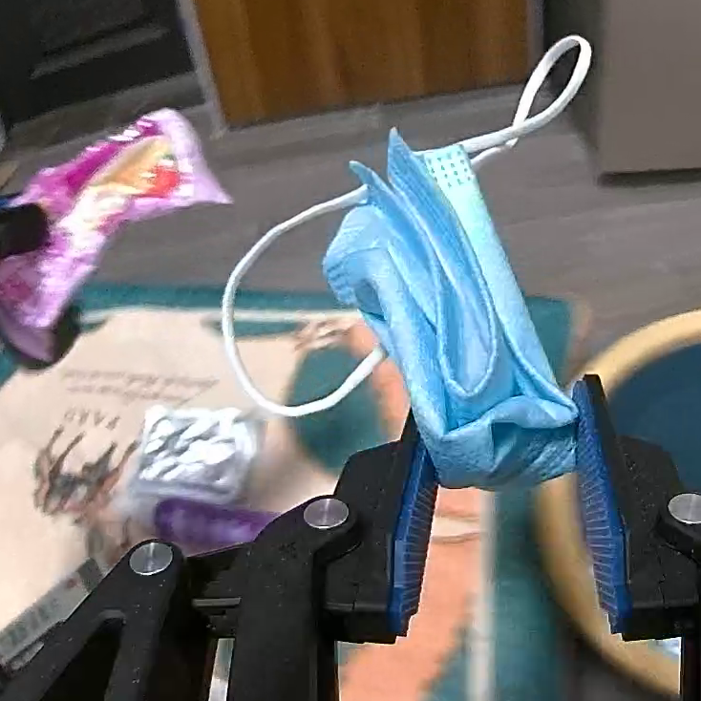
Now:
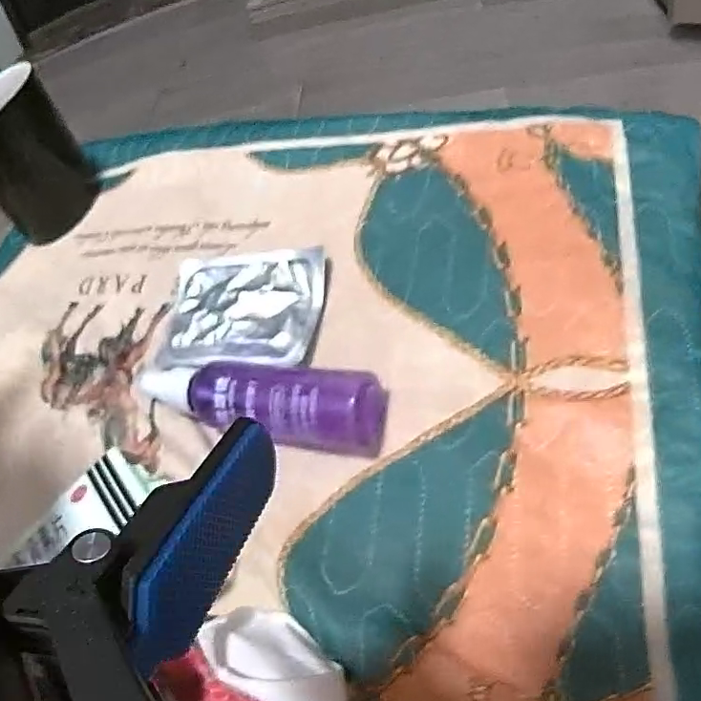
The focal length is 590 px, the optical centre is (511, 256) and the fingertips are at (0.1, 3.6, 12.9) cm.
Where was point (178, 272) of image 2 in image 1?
[145, 417]
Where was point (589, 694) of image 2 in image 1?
out of view
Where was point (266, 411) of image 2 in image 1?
[211, 536]
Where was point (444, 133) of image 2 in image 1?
[356, 317]
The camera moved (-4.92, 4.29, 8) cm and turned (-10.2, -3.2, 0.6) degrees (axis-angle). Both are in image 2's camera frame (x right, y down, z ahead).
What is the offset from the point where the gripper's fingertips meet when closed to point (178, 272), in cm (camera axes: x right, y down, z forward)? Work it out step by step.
In image 1: (145, 417)
Lens distortion: too large to triangulate
Depth: about 30.7 cm
Right of the camera: about -19.6 cm
Down from the camera: about 1.0 cm
From the fingertips = (right, down, depth) - fingertips = (-19.6, 1.0, 30.7) - (0.1, 3.6, 12.9) = (-19.7, -2.6, 17.8) cm
Between the fingers? no
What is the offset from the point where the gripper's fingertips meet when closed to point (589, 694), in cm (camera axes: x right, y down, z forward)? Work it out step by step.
In image 1: out of view, so can't triangulate
Depth: about 15.9 cm
Right of the camera: about 2.7 cm
Down from the camera: about 15.0 cm
From the fingertips = (right, down, depth) - fingertips = (2.7, 15.0, 15.9) - (0.1, 3.6, 12.9) = (2.6, 11.4, 3.0) cm
Between the fingers? no
